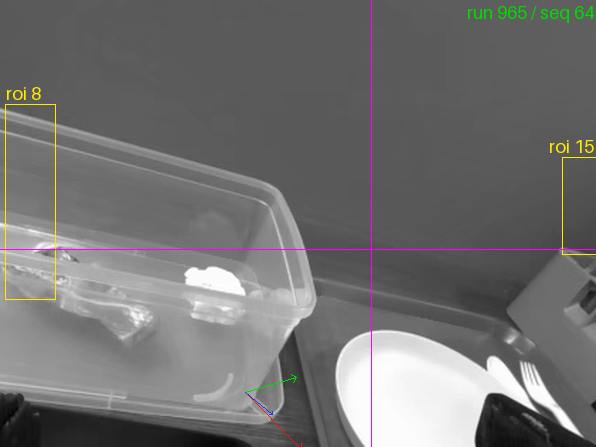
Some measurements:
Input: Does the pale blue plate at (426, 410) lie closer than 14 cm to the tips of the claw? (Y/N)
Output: N.
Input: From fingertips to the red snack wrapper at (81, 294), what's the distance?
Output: 16.4 cm.
